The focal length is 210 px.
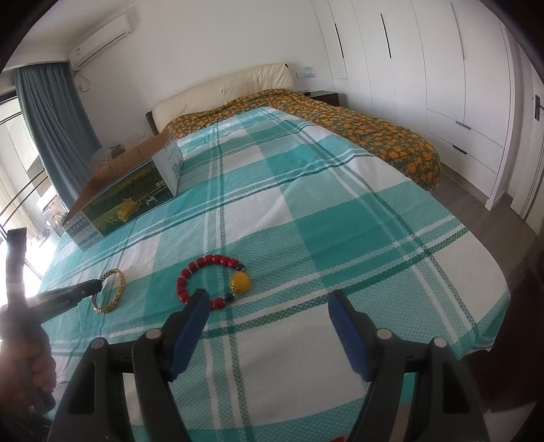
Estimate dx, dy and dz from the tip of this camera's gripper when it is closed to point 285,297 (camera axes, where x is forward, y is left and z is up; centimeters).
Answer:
(2.7, -1.2, -1.2)

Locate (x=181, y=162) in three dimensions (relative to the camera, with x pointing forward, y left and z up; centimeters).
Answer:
(42.2, 19.5, 16.3)

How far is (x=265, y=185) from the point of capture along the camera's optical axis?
278 mm

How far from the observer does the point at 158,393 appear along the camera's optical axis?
0.143 ft

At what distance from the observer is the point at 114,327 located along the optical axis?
171mm

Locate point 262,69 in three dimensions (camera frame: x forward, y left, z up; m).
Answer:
(1.814, 0.064, 1.867)

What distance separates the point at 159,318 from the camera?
0.170 meters

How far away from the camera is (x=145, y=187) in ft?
0.987

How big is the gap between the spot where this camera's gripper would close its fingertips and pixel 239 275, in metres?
0.046

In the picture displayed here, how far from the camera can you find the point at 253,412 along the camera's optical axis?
99 millimetres

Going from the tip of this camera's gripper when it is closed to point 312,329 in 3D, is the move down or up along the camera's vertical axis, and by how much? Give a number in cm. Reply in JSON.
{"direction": "down", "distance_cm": 2.9}

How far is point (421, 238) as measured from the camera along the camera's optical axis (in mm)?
153

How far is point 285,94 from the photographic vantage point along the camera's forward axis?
1.898 m

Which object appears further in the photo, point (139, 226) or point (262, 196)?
point (139, 226)

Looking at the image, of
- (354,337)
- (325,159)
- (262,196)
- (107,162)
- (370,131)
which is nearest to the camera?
(354,337)

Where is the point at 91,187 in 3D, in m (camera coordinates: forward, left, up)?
(0.405, 0.482, 0.131)

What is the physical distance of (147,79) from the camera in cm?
159.5

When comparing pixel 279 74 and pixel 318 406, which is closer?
pixel 318 406

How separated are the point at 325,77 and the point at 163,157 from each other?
2.817m

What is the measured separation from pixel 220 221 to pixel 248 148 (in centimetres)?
21.4

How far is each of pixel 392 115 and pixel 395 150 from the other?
1.276 metres

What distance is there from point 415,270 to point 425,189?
1.010 m

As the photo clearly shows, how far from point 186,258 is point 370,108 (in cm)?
247.5

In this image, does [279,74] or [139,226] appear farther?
[279,74]

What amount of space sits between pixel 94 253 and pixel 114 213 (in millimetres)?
93

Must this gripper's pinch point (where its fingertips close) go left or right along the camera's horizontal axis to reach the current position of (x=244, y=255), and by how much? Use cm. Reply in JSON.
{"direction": "left", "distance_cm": 2.4}

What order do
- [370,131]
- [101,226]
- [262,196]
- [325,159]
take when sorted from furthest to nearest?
[370,131] > [101,226] > [325,159] > [262,196]
